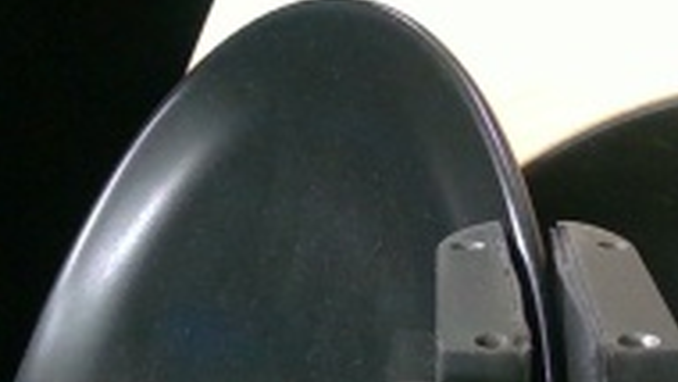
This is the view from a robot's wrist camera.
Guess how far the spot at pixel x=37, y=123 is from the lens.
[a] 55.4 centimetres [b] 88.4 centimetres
[b] 88.4 centimetres
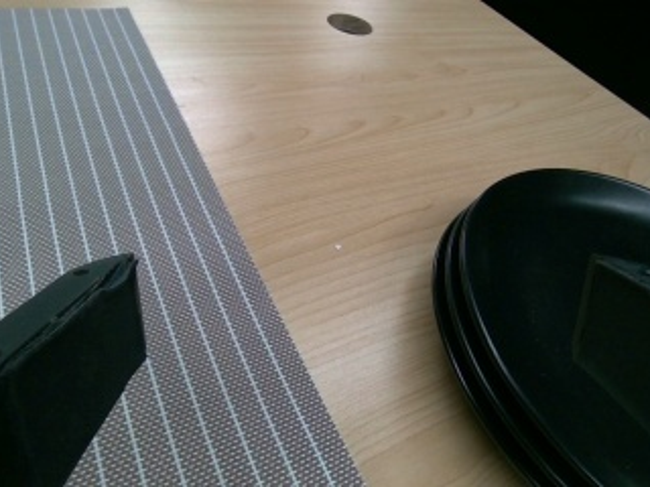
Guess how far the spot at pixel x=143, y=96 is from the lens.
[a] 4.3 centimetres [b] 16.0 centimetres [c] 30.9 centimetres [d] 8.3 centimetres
[c] 30.9 centimetres
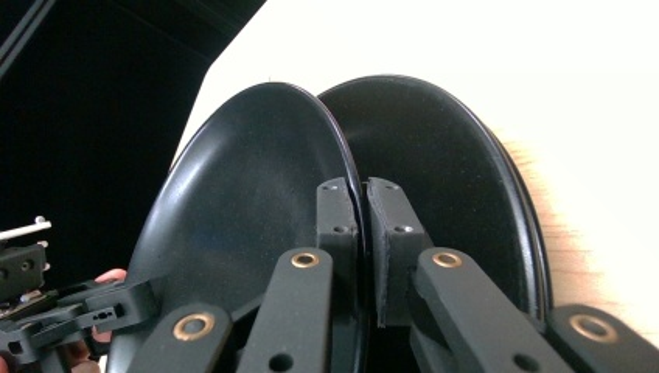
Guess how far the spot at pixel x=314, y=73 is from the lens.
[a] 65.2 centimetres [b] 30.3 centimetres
[b] 30.3 centimetres
